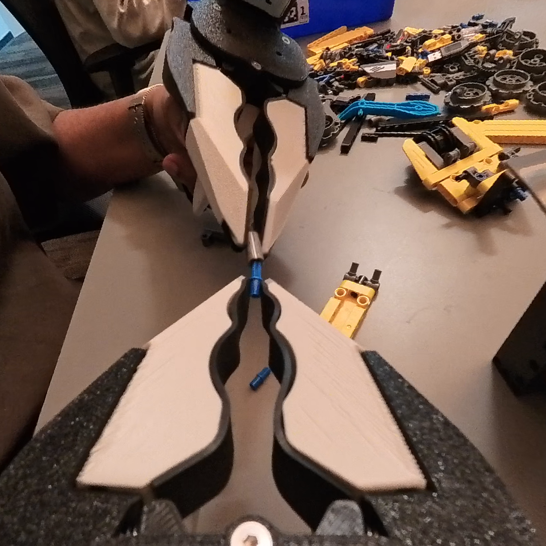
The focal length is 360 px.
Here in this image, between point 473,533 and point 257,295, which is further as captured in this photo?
point 257,295

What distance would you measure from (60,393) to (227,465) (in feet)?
0.684

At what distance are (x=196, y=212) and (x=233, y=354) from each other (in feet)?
0.402

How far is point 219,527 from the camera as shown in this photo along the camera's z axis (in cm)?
16.4

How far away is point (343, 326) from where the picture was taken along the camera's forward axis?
232mm

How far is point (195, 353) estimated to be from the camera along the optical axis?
0.091m

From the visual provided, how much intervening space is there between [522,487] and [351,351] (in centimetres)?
14.4

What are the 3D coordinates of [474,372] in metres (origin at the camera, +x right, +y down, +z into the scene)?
(0.115, 0.059, 0.203)

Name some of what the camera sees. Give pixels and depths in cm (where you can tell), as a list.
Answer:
- grey sleeve (255, 249): 16.0 cm
- blue pin (254, 284)

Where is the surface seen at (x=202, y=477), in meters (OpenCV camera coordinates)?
(-0.014, 0.040, 0.064)

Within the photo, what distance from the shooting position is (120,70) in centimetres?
95.4

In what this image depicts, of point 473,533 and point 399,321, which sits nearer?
point 473,533

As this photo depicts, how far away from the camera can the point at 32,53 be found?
340.3 centimetres

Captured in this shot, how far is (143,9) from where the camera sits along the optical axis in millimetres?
850

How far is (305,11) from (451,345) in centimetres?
52.1

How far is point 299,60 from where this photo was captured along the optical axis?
232 millimetres

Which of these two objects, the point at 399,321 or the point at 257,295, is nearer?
the point at 257,295

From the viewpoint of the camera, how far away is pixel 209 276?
279 mm
